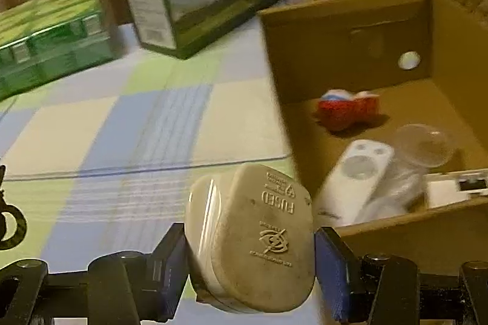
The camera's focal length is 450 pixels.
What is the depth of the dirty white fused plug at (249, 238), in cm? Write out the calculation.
Real span ≈ 4.5 cm
Edges: (246, 312), (253, 163)
Apparent span = √((253 - 246)² + (312 - 163)²) = 149 px
Depth = focal length · real span / apparent span = 450 · 4.5 / 149 = 13.6 cm
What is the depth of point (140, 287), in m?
0.095
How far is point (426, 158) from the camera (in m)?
0.414
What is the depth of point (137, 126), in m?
0.585
